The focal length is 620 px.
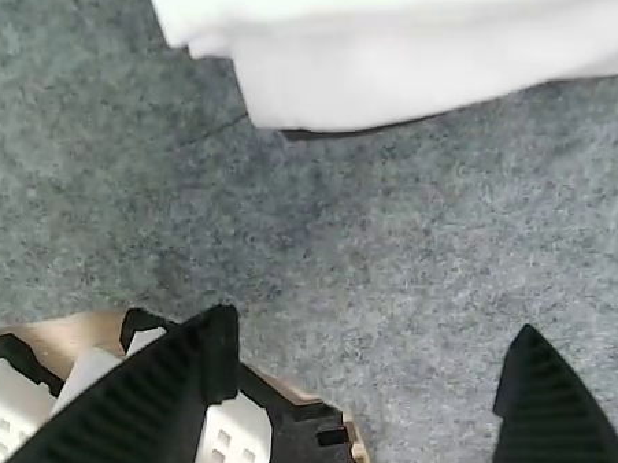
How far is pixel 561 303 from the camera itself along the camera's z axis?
0.19 meters

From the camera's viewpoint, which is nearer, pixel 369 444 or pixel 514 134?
pixel 514 134

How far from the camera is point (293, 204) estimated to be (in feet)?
0.57

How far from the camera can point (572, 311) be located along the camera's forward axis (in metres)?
0.19

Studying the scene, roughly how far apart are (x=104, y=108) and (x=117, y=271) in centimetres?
5.0

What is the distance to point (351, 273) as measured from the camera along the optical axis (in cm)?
18.5

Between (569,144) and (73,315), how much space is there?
15.4 centimetres

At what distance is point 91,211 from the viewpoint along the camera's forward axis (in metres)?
0.18

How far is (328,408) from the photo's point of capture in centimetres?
20.9

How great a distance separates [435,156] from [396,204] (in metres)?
0.02

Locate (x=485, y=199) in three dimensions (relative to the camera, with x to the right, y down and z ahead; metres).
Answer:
(0.049, -0.009, 0.173)

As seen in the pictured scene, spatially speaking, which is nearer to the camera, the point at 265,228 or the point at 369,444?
the point at 265,228

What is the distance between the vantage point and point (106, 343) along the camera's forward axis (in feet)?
0.65

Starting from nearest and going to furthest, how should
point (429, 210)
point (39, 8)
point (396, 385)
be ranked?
point (39, 8) < point (429, 210) < point (396, 385)

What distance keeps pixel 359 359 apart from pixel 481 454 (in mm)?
59

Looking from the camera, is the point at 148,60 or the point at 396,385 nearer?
the point at 148,60

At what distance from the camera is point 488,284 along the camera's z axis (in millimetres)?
185

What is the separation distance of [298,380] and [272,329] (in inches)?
0.85

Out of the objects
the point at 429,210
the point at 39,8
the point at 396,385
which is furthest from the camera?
the point at 396,385

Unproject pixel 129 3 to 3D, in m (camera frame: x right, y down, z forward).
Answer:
(-0.044, -0.056, 0.150)

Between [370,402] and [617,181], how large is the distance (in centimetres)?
10.1

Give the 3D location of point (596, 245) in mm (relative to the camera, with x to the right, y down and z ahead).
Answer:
(81, 4, 179)

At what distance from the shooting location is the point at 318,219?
0.18 m
